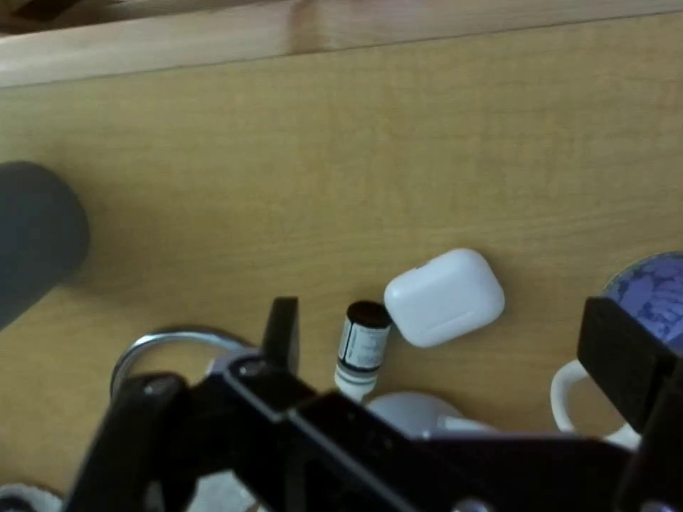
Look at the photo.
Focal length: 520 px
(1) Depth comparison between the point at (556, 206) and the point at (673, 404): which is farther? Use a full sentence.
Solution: Comparing the point at (673, 404) and the point at (556, 206), the more distant object is the point at (556, 206).
